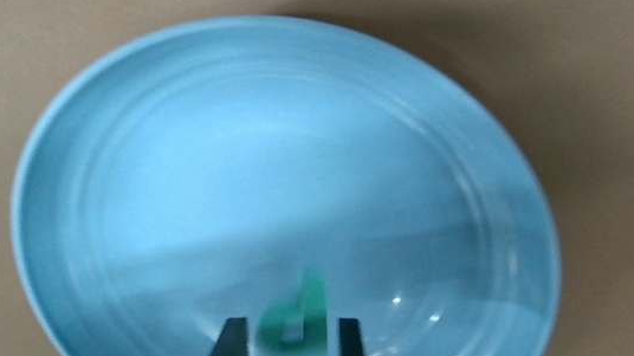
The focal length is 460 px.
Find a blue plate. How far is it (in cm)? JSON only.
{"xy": [174, 178], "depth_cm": 16.9}
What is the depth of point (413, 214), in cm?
16.5
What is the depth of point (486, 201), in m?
0.154
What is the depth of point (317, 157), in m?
0.160
